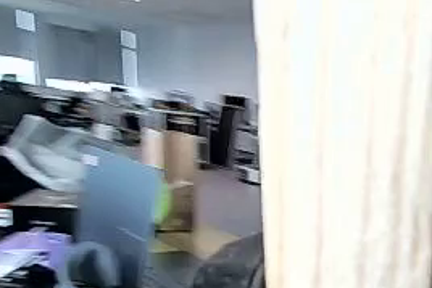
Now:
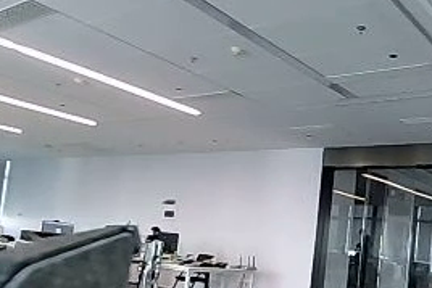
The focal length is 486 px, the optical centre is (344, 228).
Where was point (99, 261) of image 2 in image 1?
on the gripper
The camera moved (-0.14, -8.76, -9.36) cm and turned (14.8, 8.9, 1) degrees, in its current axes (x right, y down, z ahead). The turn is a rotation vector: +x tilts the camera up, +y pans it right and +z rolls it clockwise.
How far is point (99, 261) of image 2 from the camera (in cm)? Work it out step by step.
Same point in image 1: it moves with the camera, so can't triangulate
Estimated depth ≈ 7.8 cm
